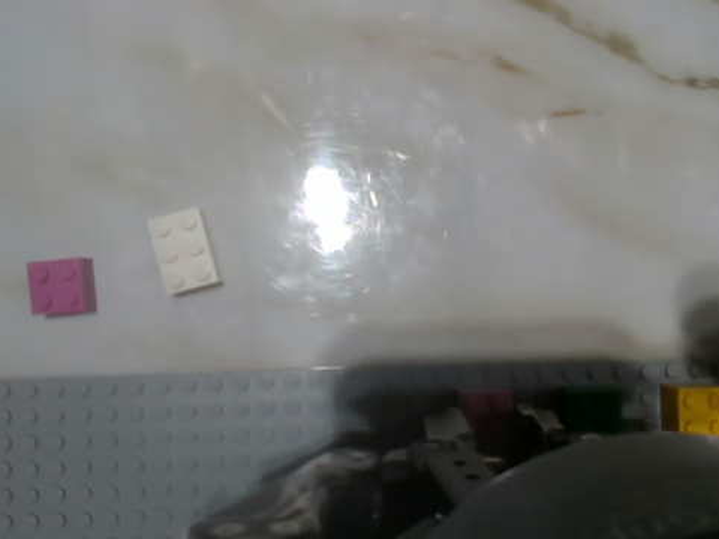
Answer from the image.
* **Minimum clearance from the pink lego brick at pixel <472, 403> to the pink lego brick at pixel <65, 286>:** 11.5 cm
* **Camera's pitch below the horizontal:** 87 deg
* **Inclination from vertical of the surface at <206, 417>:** 86 deg
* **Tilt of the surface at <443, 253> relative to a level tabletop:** 0 deg
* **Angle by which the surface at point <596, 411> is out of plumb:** 84 deg
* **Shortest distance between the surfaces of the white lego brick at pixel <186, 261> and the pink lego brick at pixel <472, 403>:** 8.2 cm
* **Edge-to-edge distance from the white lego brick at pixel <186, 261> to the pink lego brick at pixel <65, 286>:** 2.0 cm
